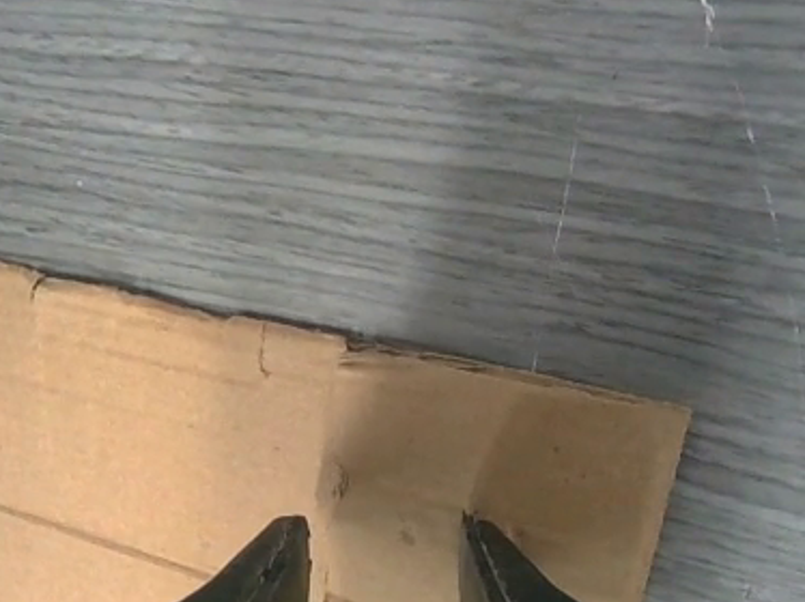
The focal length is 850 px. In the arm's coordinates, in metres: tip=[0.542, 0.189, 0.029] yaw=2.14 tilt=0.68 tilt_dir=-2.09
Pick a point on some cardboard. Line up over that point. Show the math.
Cardboard: at (100, 398)
Where the gripper would land: (393, 513)
Error right in the image ≈ -0.065 m
Error up in the image ≈ 0.017 m
Image right, in the arm's axes = (cos(yaw), sin(yaw)) = (cos(2.14), sin(2.14)) = (-0.539, 0.842)
Image up, in the arm's axes = (-sin(yaw), cos(yaw)) = (-0.842, -0.539)
Move = error right × image right + error up × image up = -0.065 × (-0.539, 0.842) + 0.017 × (-0.842, -0.539) = (0.021, -0.064) m
Target = tip + move = (0.542, 0.189) + (0.021, -0.064) = (0.563, 0.125) m
Distance to move = √(0.021² + (-0.064)²) = 0.067 m
Lined up to begin with (within 0.02 m)? 0.067 ≥ 0.02, so no
